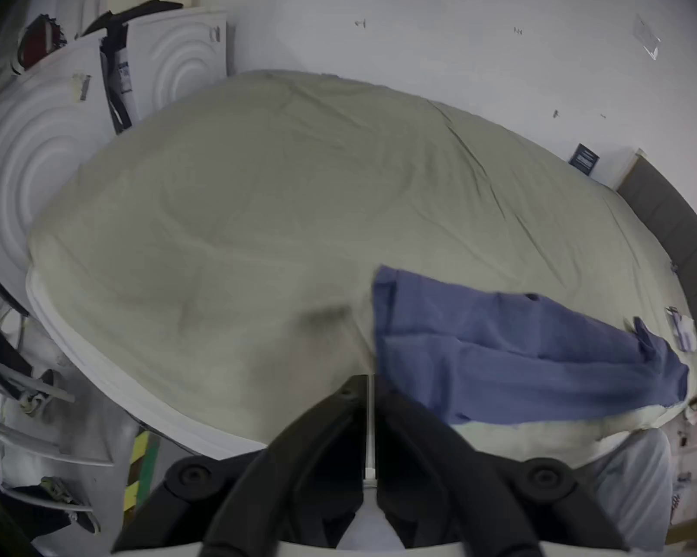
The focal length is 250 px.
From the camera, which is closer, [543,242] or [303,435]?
[303,435]

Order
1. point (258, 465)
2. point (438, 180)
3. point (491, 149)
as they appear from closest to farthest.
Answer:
point (258, 465), point (438, 180), point (491, 149)

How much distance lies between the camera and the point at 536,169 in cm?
50.3

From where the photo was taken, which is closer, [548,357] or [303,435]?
[303,435]

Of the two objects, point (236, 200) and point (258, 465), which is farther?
point (236, 200)

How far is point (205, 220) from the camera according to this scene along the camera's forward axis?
0.287 m

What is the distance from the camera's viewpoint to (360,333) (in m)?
0.213

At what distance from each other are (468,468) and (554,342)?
0.265m

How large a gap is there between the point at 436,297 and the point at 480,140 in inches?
23.73

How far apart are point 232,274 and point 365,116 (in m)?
0.559

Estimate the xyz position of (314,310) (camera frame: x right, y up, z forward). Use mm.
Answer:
(-31, -30, 223)

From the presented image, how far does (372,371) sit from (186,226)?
288 millimetres

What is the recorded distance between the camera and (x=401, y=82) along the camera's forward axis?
2.546ft

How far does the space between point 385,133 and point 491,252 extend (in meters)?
0.382

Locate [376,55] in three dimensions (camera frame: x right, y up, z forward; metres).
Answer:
(0.085, 0.884, 0.703)

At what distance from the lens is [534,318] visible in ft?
0.733

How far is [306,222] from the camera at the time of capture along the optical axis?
294mm

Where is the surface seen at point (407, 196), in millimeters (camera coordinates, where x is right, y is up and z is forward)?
(85, 120, 339)

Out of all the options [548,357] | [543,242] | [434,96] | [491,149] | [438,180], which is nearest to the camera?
[548,357]

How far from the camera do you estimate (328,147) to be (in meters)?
0.423

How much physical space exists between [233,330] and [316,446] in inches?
6.75

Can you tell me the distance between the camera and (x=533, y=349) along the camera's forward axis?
8.15 inches

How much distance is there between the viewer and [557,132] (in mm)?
719
